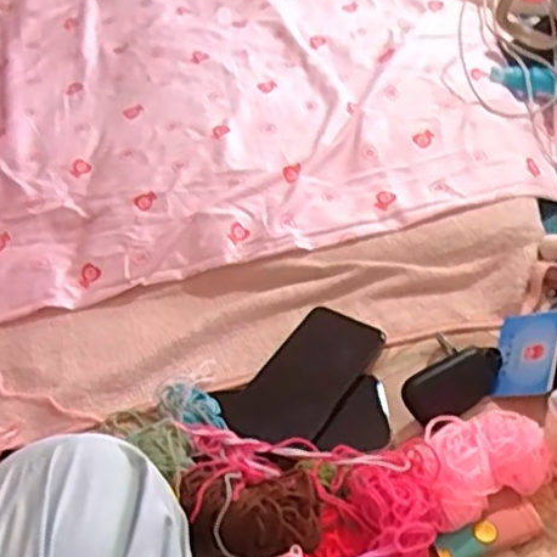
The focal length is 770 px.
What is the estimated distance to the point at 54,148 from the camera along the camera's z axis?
0.88 metres

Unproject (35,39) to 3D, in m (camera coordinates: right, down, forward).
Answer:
(-0.337, -0.332, 1.092)

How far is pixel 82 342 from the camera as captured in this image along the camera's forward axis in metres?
0.71

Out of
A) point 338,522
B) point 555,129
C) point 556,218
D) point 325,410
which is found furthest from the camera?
point 555,129

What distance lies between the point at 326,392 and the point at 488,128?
37.5 centimetres

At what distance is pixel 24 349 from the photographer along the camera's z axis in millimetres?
707

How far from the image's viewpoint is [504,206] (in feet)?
2.49

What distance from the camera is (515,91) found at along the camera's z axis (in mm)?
890

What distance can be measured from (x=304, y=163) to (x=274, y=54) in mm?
246

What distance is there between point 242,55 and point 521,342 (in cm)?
54.5

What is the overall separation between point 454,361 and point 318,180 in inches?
10.52

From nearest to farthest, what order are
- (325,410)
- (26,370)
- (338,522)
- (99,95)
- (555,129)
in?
1. (338,522)
2. (325,410)
3. (26,370)
4. (555,129)
5. (99,95)

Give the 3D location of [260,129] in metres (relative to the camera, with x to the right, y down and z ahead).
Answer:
(-0.020, -0.167, 0.873)

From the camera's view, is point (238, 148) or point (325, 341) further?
point (238, 148)

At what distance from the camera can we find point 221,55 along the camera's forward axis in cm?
100.5

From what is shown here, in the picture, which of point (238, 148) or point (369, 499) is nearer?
point (369, 499)

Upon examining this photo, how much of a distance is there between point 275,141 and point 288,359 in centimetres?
28.2

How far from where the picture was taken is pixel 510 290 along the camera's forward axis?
71.0 cm

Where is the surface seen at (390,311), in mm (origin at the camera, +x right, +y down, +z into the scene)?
(105, 31, 719)

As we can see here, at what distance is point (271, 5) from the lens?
1.12 m

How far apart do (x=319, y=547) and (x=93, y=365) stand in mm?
276

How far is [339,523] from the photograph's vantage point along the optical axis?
53.1cm

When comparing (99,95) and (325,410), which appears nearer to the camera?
(325,410)
